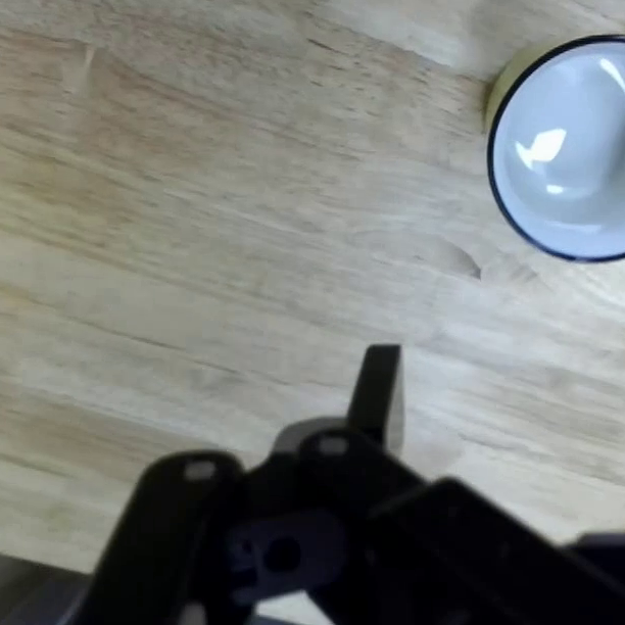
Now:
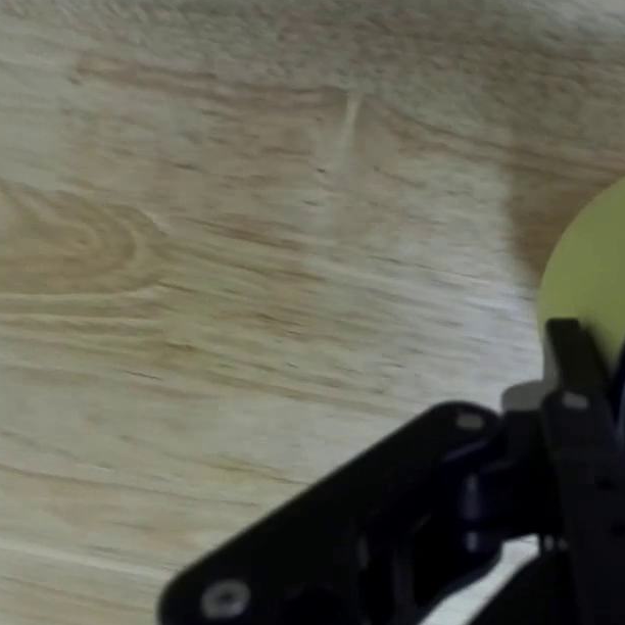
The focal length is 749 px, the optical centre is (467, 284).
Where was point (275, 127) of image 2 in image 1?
[37, 59]
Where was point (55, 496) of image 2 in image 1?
out of view
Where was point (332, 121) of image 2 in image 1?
[75, 61]
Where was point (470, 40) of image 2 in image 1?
[166, 23]
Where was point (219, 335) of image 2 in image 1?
out of view
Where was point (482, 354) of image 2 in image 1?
[172, 227]
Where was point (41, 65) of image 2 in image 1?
out of view
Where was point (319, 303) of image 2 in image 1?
[63, 180]
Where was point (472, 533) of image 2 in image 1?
on the gripper
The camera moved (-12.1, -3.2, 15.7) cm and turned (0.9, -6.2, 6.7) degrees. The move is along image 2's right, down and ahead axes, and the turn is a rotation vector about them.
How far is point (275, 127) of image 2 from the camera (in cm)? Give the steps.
In image 1: (37, 59)
Lens distortion: small
Corrected for the turn = (37, 59) rotated by (-0.9, 6.2, -6.7) degrees = (119, 128)
Parallax in x = 119 - 275 = -156 px
Pixels from centre = 119 - 467 = -348 px
Depth = (focal length * move right - pixels from centre * move ahead) / parallax = (749 * (-12.1) - (-348) * 15.7) / (-156) = (-9062.9 - (-5463.6)) / (-156) = -3599.3 / (-156) = 23.1 cm
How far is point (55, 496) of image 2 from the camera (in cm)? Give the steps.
In image 1: out of view, so can't triangulate
Depth: about 28.1 cm
